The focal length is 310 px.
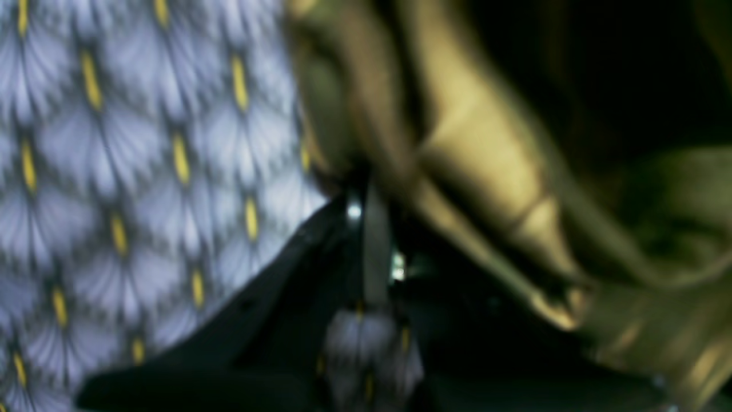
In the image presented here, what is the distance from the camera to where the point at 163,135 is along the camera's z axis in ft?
0.291

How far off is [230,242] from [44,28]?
0.071 meters

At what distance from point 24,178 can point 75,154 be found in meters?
0.014

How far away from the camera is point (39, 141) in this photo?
3.17 inches

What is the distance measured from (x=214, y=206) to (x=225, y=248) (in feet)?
0.047

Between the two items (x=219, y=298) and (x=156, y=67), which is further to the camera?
(x=219, y=298)

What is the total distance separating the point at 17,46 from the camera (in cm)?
7.4

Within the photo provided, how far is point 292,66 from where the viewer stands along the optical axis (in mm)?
94

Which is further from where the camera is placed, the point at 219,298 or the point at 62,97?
the point at 219,298

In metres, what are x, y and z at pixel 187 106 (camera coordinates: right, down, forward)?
(-0.053, -0.030, 0.089)

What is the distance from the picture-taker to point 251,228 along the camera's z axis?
0.103 m

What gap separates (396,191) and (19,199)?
0.105 meters

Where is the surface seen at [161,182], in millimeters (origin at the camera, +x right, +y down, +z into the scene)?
(-62, -8, 92)

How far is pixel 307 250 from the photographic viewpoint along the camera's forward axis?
79 millimetres

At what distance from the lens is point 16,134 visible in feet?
0.258

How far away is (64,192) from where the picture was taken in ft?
0.278

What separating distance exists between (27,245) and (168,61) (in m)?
0.065

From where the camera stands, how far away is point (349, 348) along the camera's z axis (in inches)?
4.85

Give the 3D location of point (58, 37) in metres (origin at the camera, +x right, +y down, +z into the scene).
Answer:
(-0.079, -0.043, 0.076)

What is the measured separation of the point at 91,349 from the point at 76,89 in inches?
3.09

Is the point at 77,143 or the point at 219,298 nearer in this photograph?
the point at 77,143
